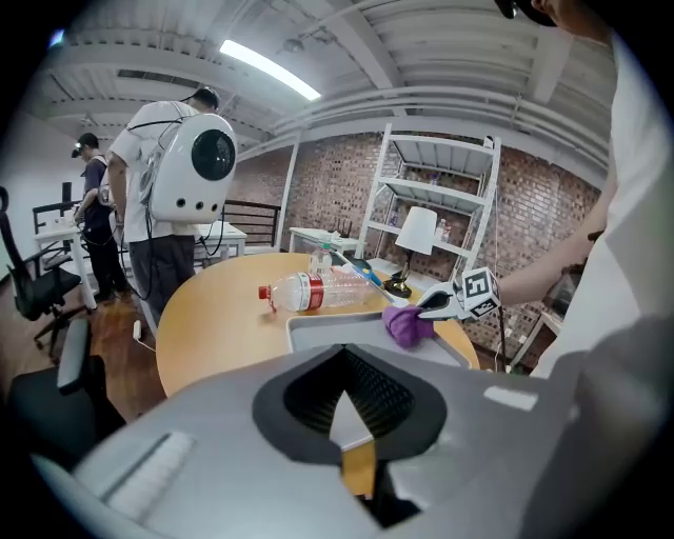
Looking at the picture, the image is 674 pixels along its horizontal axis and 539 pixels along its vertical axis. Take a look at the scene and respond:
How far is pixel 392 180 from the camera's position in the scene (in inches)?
47.13

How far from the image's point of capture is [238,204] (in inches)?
92.19

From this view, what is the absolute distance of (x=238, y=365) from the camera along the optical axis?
22.0 centimetres

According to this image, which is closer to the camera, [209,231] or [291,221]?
[209,231]

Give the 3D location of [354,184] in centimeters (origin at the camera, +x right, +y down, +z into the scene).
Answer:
(21.0, -115.7, 205.6)

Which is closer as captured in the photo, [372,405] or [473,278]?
[372,405]

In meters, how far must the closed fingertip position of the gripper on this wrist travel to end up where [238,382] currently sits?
0.076

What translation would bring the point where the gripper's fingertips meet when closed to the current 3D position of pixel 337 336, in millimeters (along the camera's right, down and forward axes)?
(-12, 100, 228)

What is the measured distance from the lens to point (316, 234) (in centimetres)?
180.5

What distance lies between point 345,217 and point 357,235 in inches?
12.58

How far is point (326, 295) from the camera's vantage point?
416 millimetres

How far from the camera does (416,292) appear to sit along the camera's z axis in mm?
746

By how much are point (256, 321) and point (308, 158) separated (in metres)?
2.972

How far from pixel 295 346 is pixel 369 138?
8.331 feet

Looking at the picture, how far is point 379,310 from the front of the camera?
51.8 cm

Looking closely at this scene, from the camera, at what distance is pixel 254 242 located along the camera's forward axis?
9.250ft

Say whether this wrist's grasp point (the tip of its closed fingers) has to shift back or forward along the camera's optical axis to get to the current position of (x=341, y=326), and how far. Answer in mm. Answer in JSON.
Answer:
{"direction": "forward", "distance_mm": 262}

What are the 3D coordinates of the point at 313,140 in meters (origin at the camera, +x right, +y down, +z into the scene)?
(-0.459, -2.254, 2.349)

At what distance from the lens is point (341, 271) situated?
0.557 meters

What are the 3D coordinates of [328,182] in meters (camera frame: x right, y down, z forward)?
(-0.174, -1.322, 2.286)

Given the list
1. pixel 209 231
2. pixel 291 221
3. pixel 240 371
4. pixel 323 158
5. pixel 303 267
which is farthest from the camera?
pixel 291 221

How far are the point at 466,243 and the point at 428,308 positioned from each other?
1525mm

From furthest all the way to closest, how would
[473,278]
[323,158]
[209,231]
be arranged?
[323,158] > [209,231] > [473,278]

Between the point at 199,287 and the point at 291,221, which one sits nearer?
the point at 199,287

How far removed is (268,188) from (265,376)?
3897mm

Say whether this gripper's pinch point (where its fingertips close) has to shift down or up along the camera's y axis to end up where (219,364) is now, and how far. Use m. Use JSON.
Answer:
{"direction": "down", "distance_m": 0.112}

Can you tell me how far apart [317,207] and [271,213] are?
114.3 centimetres
